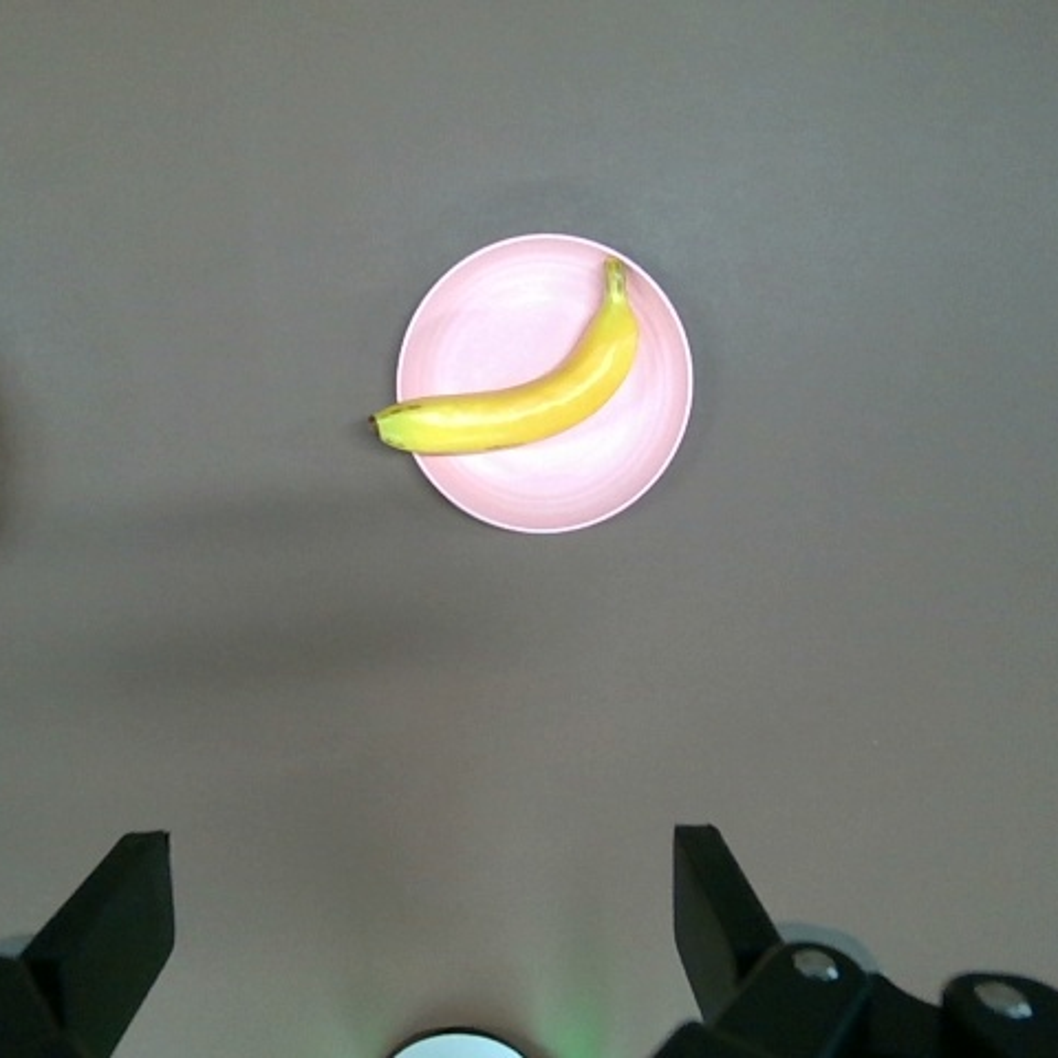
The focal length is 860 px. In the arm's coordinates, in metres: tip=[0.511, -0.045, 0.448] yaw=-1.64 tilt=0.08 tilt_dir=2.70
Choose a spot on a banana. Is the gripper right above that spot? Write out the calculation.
Banana: pixel (519, 402)
Going straight down, the gripper lands at: (475, 499)
Gap right in the image ~ 0.029 m
Gap up in the image ~ 0.068 m
Image right, in the arm's axes = (cos(yaw), sin(yaw)) = (cos(-1.64), sin(-1.64)) = (-0.069, -0.998)
Image up, in the arm's axes = (-sin(yaw), cos(yaw)) = (0.998, -0.069)
Move = gap right * image right + gap up * image up = 0.029 * (-0.069, -0.998) + 0.068 * (0.998, -0.069) = (0.066, -0.034) m
Goal = tip + move = (0.511, -0.045) + (0.066, -0.034) = (0.577, -0.079) m
Distance to move = sqrt(0.066**2 + (-0.034)**2) = 0.074 m
Lined up (within 0.02 m)? 0.074 >= 0.02, so no
